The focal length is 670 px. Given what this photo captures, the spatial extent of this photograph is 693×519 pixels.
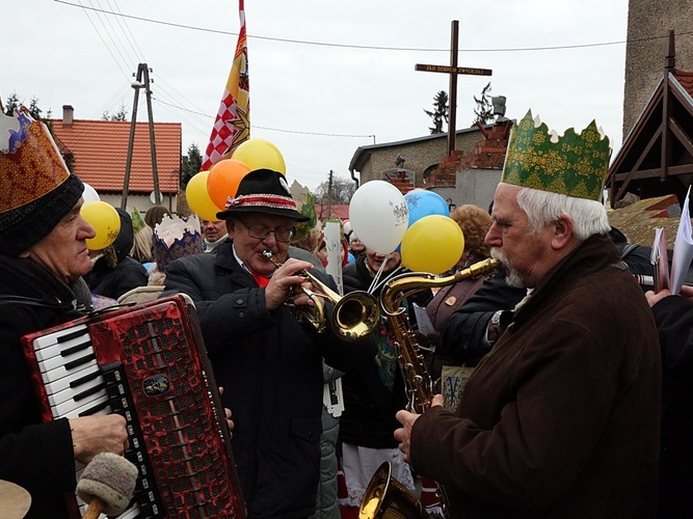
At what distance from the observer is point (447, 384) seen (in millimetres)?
3563

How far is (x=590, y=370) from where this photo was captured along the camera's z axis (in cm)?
184

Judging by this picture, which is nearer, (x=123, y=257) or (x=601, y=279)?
(x=601, y=279)

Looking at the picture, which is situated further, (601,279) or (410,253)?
(410,253)

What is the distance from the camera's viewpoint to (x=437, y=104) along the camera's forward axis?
44993 millimetres

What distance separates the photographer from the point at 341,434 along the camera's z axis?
443 centimetres

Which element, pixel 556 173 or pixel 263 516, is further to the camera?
pixel 263 516

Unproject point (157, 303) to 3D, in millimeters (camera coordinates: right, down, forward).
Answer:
(-584, 136, 2056)

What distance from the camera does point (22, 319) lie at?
6.17ft

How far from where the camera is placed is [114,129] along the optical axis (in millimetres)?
34765

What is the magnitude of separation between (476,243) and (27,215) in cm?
318

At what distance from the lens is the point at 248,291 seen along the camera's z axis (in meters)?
2.85

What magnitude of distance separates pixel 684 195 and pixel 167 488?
1110cm

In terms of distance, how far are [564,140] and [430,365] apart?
2.35m

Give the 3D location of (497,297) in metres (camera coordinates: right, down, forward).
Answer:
(0.85, 0.21, 3.77)

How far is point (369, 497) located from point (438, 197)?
2884 mm

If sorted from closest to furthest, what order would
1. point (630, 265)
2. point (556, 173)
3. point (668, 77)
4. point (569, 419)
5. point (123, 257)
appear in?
point (569, 419) < point (556, 173) < point (630, 265) < point (123, 257) < point (668, 77)

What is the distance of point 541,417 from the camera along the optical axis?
1.83 m

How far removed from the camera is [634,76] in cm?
1681

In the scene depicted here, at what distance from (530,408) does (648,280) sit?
1523 mm

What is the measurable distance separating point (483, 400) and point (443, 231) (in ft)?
6.75

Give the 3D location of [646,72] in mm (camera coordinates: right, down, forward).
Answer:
(7402, -4625, 16467)

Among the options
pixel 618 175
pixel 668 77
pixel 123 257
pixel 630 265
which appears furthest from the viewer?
pixel 618 175
